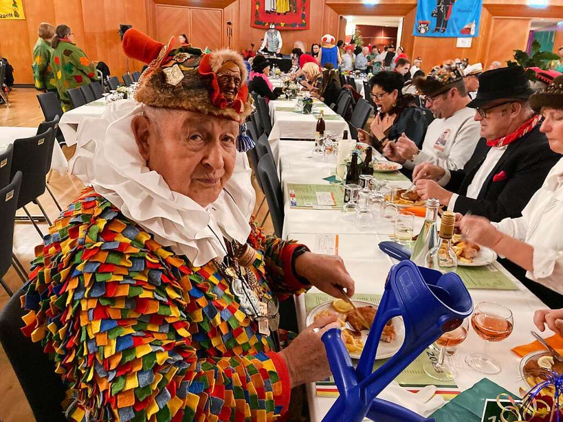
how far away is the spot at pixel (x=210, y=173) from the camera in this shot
1.595 meters, roughly.
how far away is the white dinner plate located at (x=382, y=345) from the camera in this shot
1.616 meters, roughly.
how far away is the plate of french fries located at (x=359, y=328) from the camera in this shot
1.684 meters, roughly.
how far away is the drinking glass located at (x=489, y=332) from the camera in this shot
1.597 meters, roughly.
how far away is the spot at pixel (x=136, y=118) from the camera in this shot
1.560 meters, roughly.
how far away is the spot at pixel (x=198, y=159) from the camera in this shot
1.563 meters, roughly.
